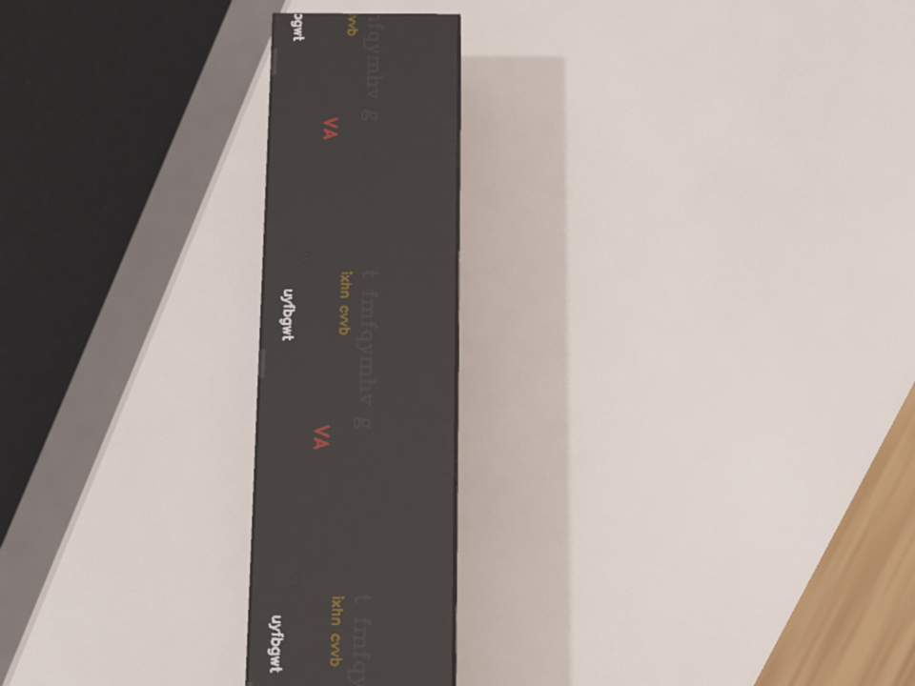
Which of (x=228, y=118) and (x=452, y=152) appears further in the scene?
(x=228, y=118)

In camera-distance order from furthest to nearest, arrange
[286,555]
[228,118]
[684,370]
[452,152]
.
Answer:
[228,118], [684,370], [452,152], [286,555]

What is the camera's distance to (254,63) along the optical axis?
1198mm

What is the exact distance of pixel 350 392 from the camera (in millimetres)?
349

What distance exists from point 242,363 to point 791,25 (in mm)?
158

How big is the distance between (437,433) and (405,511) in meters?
0.018

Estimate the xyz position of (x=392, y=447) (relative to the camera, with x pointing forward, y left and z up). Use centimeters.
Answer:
(34.6, 1.4, -2.2)

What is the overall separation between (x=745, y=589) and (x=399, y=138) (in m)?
0.127

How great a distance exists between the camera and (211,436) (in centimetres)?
38.6

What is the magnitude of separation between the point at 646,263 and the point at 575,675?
9.8 centimetres

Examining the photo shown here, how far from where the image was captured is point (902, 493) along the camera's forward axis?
14.98 inches

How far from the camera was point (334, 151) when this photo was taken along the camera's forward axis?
1.193ft

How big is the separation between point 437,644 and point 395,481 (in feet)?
0.113

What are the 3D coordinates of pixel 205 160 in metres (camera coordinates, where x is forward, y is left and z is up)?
(1.179, 0.178, 0.129)

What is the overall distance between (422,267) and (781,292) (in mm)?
92

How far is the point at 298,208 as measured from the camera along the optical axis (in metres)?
0.360

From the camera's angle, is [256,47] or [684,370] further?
[256,47]

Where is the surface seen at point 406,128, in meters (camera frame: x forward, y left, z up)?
(0.365, 0.011, 0.047)

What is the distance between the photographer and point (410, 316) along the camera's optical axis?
0.354 metres

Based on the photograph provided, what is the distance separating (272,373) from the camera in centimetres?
35.0

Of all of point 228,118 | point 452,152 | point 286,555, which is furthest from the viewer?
point 228,118

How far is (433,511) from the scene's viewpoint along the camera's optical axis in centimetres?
34.3

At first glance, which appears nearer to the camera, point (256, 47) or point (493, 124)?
point (493, 124)
